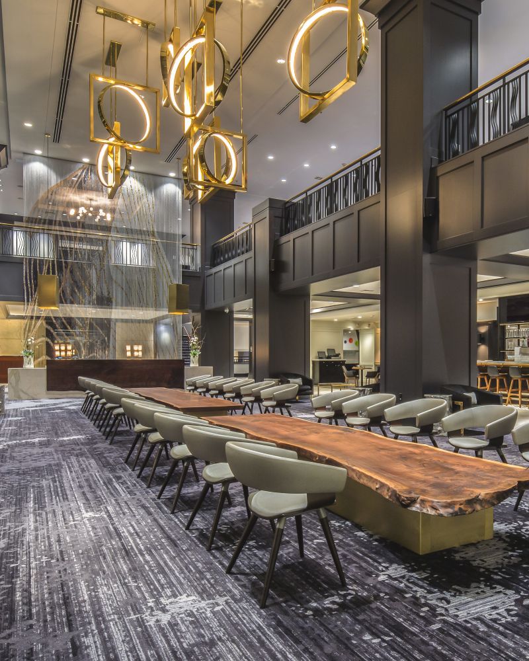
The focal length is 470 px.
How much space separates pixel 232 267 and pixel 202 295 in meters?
2.51

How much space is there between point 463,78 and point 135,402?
22.3ft

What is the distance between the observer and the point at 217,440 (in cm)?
272

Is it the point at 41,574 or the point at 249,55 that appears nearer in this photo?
the point at 41,574

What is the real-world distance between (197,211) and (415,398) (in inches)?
453

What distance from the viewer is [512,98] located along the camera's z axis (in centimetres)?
621

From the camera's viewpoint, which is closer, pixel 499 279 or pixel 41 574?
pixel 41 574

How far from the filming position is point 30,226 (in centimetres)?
1250

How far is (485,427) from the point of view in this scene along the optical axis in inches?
154

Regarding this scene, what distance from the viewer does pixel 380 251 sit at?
7727 mm

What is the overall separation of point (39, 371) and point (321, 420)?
805 centimetres

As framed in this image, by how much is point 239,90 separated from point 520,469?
973cm

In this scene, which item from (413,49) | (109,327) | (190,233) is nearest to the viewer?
(413,49)

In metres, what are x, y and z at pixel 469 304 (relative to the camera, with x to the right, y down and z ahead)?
(3.20, -0.41, 7.31)

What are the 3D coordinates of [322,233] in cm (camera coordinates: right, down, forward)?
(118, -198, 956)

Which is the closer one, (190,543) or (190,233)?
(190,543)

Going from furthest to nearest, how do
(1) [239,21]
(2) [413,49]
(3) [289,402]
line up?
1. (3) [289,402]
2. (1) [239,21]
3. (2) [413,49]

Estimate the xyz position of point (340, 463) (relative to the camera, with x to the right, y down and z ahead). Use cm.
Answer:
(43, 76, 266)

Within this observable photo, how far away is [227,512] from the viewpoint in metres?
3.49

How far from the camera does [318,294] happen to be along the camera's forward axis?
12.6m

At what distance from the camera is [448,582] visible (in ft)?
7.79

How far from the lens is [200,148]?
5637mm

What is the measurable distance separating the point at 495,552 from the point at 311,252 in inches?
308
